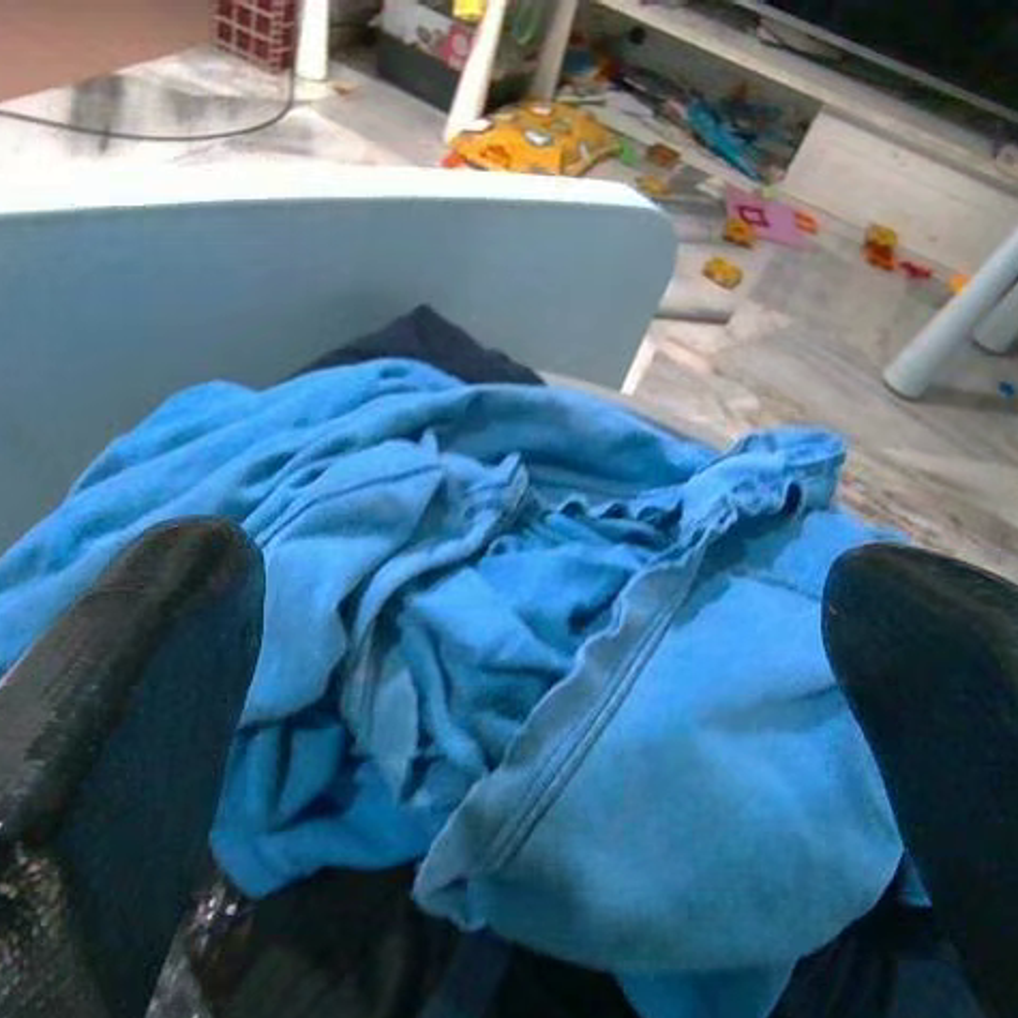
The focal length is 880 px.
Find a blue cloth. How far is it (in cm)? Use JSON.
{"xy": [545, 684], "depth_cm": 19.8}
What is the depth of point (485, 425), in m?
0.250
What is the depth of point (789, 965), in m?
0.192
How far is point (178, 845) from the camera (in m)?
0.077
